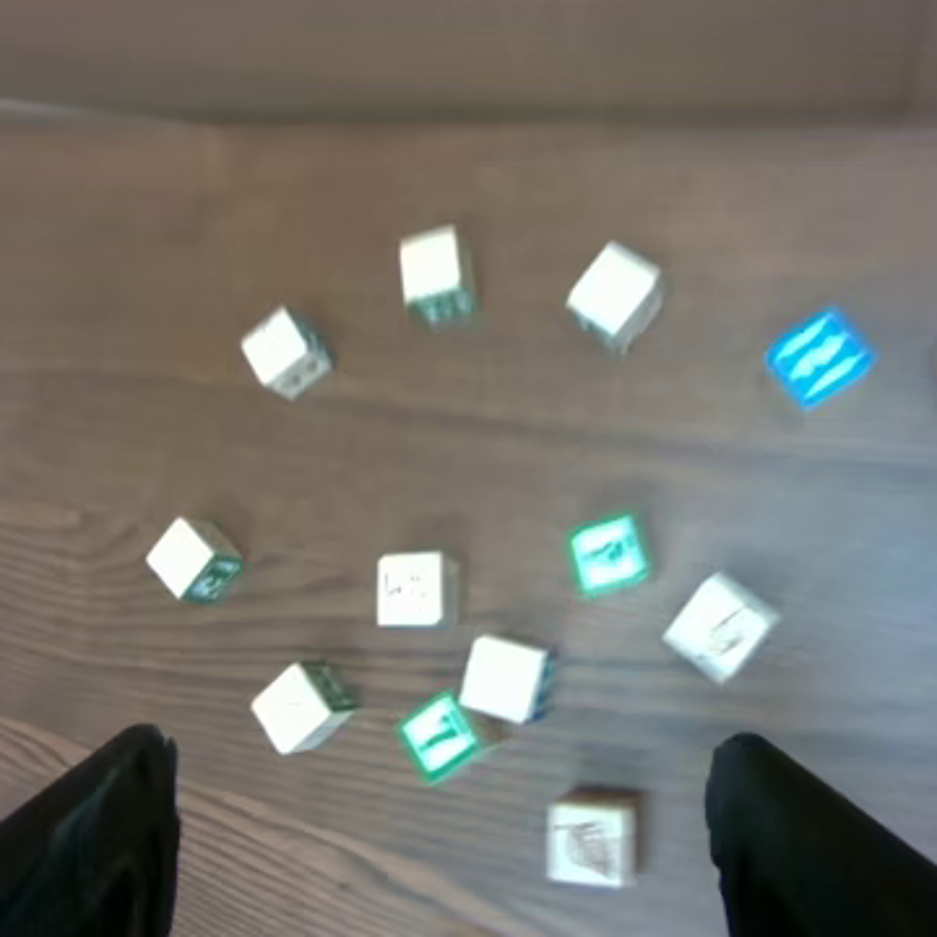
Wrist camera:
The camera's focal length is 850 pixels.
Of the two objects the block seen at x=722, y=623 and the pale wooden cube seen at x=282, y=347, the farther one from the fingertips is the pale wooden cube.
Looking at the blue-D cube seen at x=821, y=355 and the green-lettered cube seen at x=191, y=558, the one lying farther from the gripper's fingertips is the green-lettered cube.
